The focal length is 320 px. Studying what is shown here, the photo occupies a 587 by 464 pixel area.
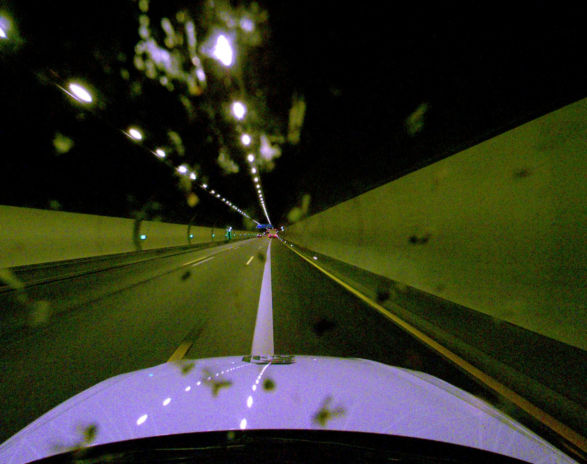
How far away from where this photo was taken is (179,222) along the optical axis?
4324cm

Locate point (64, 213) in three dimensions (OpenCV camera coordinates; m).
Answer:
(-14.18, -1.14, 18.74)

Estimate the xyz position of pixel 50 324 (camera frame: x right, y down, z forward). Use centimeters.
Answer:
(-427, 160, 529)

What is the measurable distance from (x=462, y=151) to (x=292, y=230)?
179 ft

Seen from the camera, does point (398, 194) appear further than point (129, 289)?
Yes

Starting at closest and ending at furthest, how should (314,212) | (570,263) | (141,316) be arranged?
1. (570,263)
2. (141,316)
3. (314,212)

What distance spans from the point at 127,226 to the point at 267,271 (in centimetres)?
2016

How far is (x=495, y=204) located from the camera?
19.8ft

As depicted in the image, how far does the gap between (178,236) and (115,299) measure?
38.6 m

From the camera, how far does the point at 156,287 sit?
9334 mm

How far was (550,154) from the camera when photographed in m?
4.85

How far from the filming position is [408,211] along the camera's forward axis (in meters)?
9.54

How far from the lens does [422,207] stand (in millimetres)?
8713

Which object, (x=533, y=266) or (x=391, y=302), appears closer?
(x=533, y=266)

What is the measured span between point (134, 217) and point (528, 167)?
29.8 metres

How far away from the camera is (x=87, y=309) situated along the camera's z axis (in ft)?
21.4

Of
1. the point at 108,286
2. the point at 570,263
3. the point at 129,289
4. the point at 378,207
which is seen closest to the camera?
the point at 570,263

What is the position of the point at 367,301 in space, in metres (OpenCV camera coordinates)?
(1.60, 1.52, 7.37)

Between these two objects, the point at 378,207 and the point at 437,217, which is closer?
the point at 437,217

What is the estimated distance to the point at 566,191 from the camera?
470 centimetres

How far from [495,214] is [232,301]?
17.8ft

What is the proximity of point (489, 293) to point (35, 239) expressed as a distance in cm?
2044

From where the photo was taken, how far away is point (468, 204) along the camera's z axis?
6.79 m
